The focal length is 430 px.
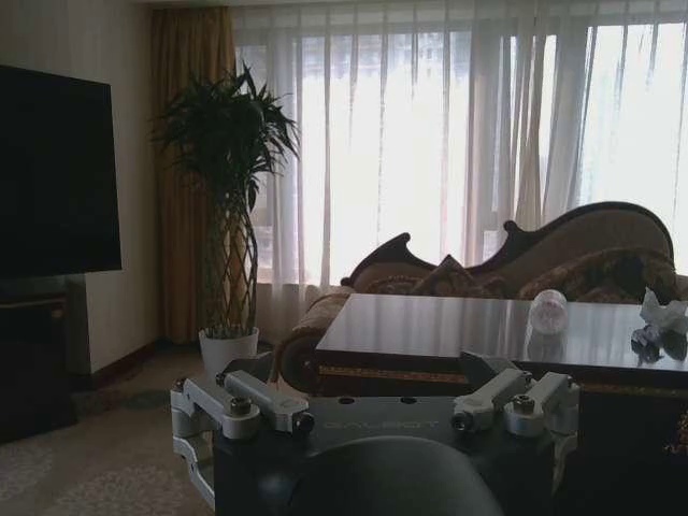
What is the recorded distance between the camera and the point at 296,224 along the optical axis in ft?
9.570

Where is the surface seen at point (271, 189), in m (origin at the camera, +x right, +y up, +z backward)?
(-0.497, 0.500, -2.914)

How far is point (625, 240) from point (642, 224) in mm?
133

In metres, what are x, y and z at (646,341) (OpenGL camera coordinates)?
(0.530, -0.139, -0.728)

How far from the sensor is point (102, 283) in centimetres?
237.8

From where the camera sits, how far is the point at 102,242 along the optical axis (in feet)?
6.888

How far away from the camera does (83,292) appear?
2.258m

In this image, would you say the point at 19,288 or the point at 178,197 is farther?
the point at 178,197

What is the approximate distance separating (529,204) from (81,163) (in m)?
2.530

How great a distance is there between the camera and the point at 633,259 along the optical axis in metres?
1.863

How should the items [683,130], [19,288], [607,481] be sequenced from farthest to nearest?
[683,130] → [19,288] → [607,481]

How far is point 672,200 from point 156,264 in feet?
11.015

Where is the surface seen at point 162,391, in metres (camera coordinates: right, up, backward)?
(-0.978, -0.703, -2.277)

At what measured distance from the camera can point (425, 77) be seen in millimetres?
2678

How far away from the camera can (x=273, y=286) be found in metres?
2.996

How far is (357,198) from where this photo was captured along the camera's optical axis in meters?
2.836

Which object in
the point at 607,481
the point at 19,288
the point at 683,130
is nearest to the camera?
the point at 607,481

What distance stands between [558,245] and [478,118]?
1.023 m

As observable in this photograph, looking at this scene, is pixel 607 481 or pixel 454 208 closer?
pixel 607 481

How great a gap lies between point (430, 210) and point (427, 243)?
0.726 feet

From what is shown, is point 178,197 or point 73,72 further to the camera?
point 178,197

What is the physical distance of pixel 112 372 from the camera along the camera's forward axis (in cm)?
244.6

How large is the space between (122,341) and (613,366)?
2.638 meters
